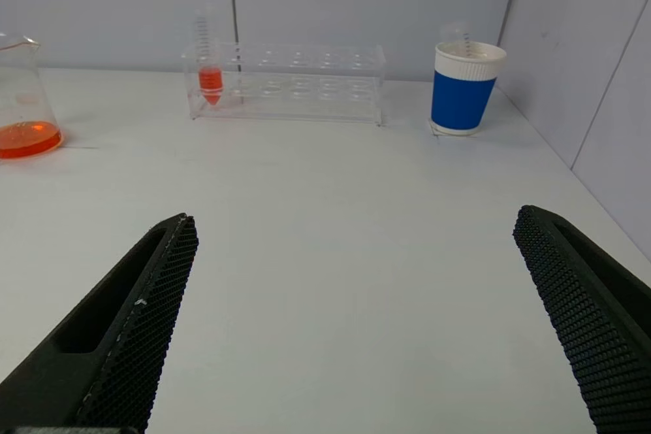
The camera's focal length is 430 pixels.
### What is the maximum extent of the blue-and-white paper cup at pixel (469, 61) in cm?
11 cm

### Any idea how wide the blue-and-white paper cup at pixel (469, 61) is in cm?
6 cm

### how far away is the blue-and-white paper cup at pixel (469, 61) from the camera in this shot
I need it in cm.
44 cm

